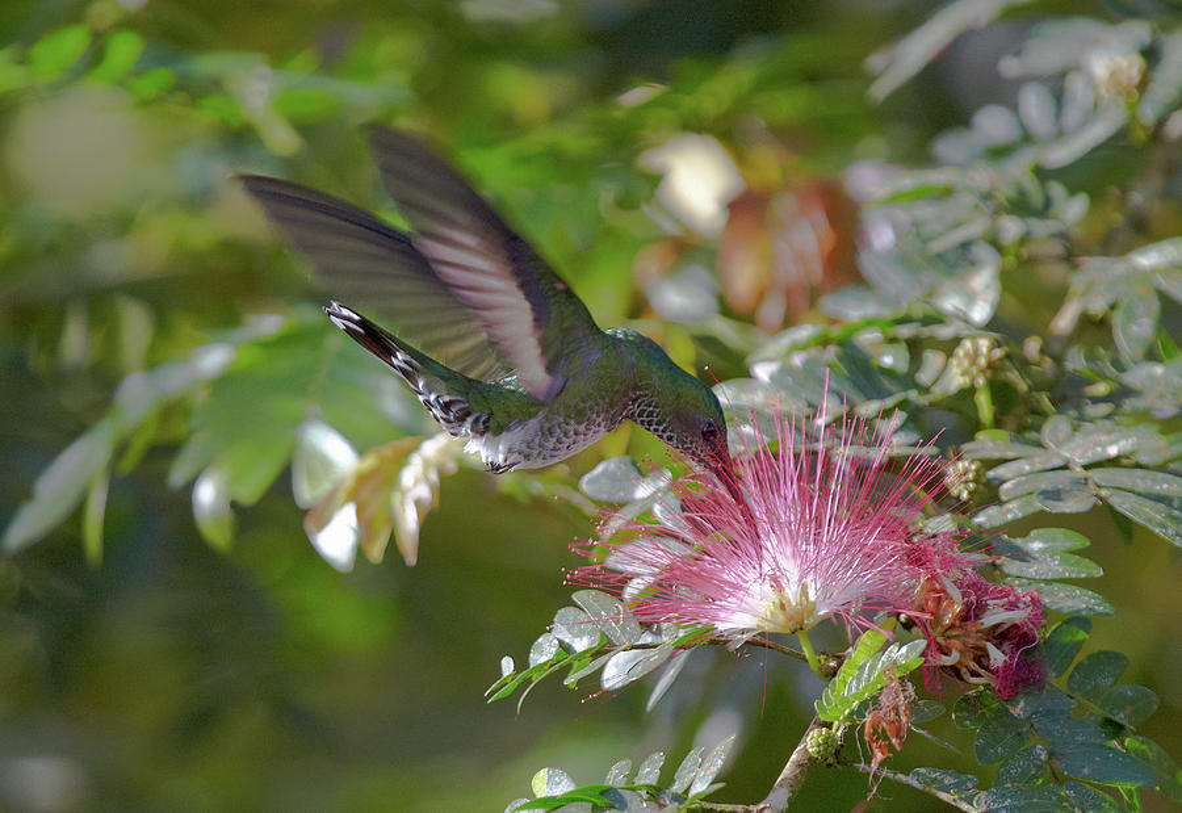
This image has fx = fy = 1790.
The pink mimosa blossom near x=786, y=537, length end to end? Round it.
6cm, roughly.
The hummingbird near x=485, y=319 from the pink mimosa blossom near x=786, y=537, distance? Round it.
About 6cm.
